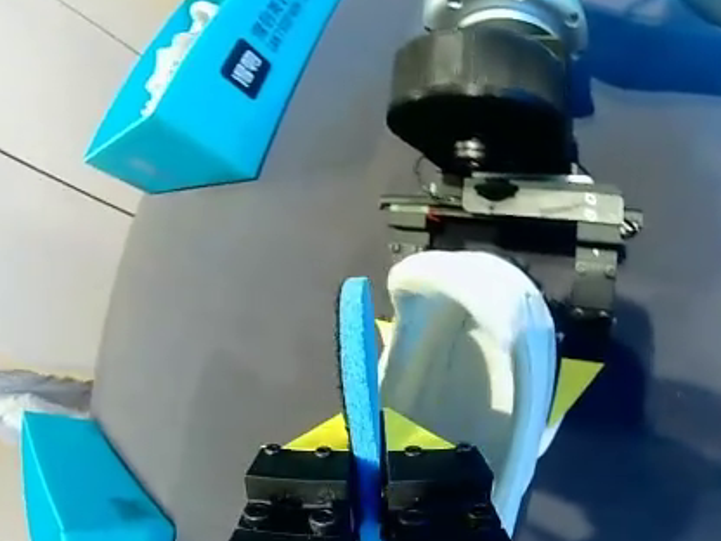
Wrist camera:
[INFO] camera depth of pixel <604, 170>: 7.8 inches.
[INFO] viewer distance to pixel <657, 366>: 5.9 inches.
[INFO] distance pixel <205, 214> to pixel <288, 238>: 6.4 inches.
